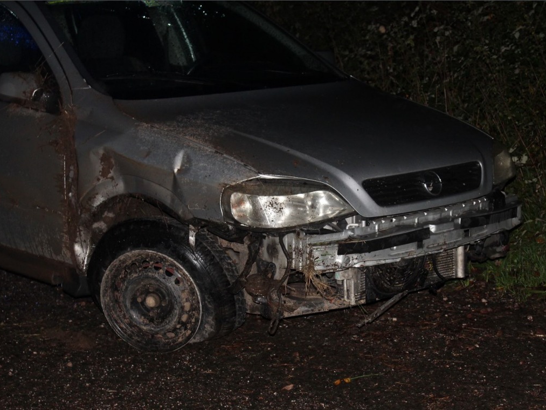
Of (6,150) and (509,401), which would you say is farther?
(6,150)

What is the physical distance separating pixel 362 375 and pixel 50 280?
1.85 m

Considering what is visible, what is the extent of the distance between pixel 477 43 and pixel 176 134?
13.9 feet

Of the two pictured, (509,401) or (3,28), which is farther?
(3,28)

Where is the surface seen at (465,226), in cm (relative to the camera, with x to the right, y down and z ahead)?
(96, 11, 436)

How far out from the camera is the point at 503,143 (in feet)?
22.4

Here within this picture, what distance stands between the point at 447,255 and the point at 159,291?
153 cm

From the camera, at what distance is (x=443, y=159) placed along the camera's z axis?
4.40m

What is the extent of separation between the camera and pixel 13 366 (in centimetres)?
452

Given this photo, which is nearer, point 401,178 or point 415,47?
point 401,178

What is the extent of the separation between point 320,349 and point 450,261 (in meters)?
0.83

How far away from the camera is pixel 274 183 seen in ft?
13.2

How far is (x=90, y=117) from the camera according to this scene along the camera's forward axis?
452 cm

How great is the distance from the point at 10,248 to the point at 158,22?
1.65 m

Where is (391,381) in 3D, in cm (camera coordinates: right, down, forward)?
(57, 85, 418)

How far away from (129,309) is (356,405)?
1347 mm

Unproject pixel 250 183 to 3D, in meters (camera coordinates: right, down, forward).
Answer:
(-0.10, -0.10, 4.01)

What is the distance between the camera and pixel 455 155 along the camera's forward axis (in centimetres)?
446

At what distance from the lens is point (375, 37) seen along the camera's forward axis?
841 centimetres

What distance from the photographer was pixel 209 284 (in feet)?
14.0

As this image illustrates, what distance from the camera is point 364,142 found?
14.3ft

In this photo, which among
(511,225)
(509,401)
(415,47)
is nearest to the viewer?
(509,401)

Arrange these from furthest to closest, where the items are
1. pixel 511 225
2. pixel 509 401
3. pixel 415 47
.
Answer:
pixel 415 47, pixel 511 225, pixel 509 401
